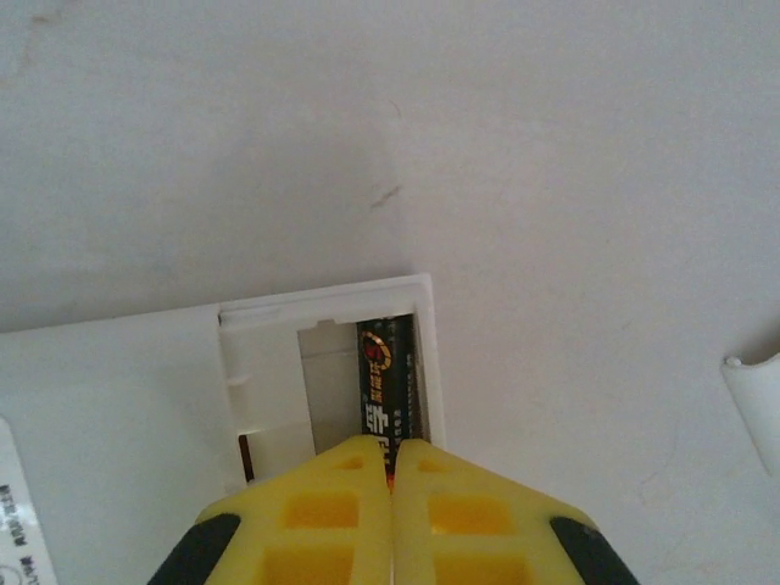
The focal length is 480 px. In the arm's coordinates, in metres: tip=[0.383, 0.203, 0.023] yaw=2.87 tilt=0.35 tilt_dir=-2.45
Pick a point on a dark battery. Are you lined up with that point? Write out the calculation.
Dark battery: pixel (385, 340)
Spot straight below the gripper: (384, 440)
Offset right in the picture ≈ -0.003 m
Offset up in the picture ≈ 0.027 m
Picture right, in the arm's axes = (cos(yaw), sin(yaw)) = (cos(2.87), sin(2.87)) = (-0.963, 0.268)
Picture up, in the arm's axes = (-sin(yaw), cos(yaw)) = (-0.268, -0.963)
Move = offset right · picture right + offset up · picture up = -0.003 · (-0.963, 0.268) + 0.027 · (-0.268, -0.963) = (-0.004, -0.027) m
Goal = tip + move = (0.383, 0.203) + (-0.004, -0.027) = (0.379, 0.176) m
Distance to move = √((-0.004)² + (-0.027)²) = 0.027 m
Lined up (within 0.02 m)? 0.027 ≥ 0.02, so no
